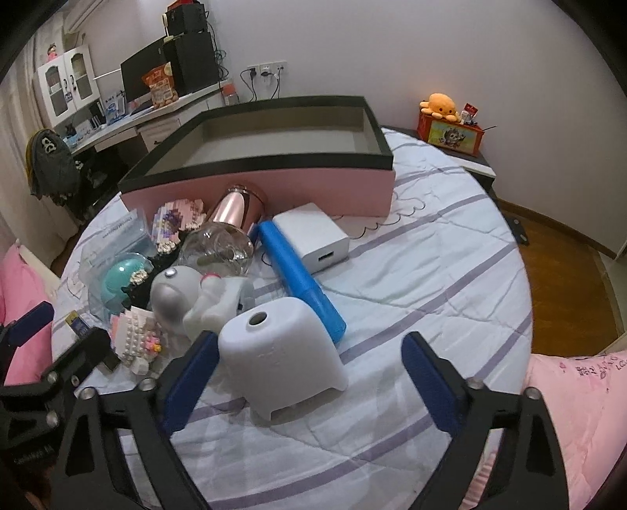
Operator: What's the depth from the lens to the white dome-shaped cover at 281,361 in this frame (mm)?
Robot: About 94 mm
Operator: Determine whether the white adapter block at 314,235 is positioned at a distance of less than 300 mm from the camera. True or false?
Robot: True
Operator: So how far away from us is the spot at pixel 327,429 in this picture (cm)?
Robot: About 10.5 cm
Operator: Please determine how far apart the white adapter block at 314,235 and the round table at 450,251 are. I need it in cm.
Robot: About 11.1 cm
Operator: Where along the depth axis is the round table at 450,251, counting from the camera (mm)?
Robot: About 172 mm
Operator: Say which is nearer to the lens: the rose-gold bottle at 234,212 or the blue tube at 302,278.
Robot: The blue tube
